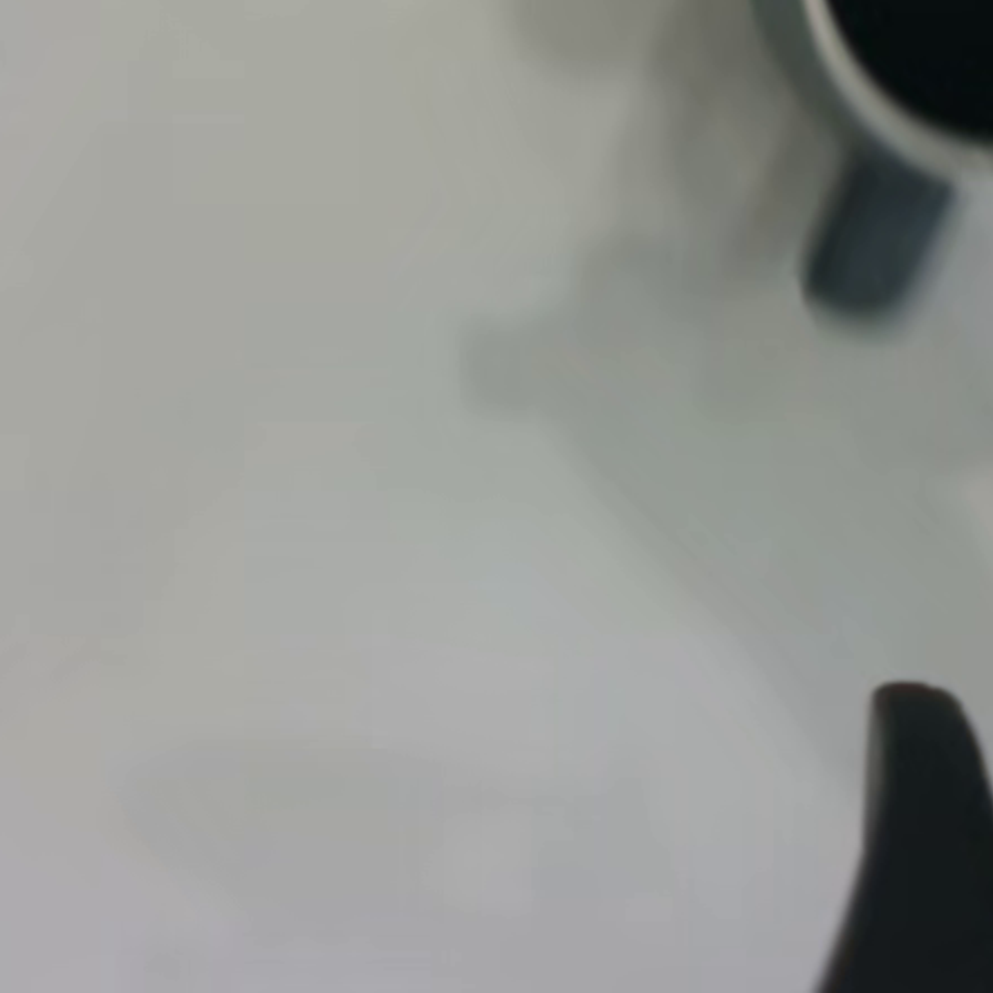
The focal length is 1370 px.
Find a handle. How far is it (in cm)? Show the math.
Pixel: (886, 218)
Opposite edges: (826, 220), (924, 260)
Size in the image = √((924 − 826)² + (260 − 220)²) = 106 px
Real size ≈ 2.2 cm
Depth = focal length × real size / size in the image = 1370 × 2.2 / 106 = 28.4 cm
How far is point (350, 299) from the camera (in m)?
0.348
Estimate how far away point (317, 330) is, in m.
0.351
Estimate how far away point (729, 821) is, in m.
0.398
